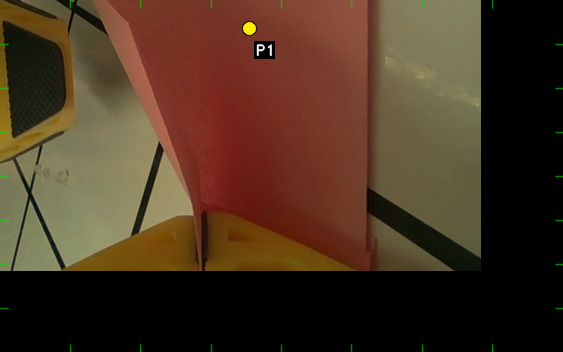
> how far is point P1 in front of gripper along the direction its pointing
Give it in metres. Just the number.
0.033
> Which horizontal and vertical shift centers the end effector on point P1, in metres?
0.011 to the right; 0.035 up
